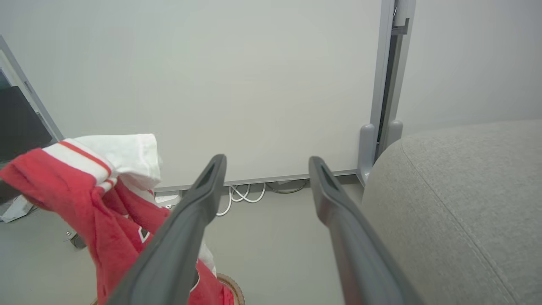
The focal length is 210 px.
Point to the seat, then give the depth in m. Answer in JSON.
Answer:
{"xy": [465, 190], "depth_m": 0.220}

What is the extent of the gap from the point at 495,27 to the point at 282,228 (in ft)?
2.44

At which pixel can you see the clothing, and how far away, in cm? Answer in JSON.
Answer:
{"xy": [84, 177], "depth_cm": 12.7}

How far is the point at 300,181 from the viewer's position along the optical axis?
783 mm

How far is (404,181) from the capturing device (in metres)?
0.29

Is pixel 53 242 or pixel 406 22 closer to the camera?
pixel 406 22

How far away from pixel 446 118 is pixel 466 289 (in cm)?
57.9

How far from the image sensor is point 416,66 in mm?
511

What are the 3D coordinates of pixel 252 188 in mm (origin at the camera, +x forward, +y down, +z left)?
(795, 143, 66)

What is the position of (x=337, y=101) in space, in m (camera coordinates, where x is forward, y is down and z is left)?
(0.566, -0.135, -0.186)

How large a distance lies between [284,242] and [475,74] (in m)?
0.68

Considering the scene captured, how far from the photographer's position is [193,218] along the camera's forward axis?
7.3cm

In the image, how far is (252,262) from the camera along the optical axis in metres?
0.55

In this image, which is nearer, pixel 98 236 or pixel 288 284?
pixel 98 236

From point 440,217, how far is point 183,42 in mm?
588

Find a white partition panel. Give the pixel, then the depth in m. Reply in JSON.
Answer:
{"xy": [212, 84], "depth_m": 0.548}

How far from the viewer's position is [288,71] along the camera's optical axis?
52.6 centimetres

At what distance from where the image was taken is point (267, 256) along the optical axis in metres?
0.56

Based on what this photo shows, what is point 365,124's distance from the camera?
0.60 metres

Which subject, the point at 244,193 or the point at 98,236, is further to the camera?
the point at 244,193
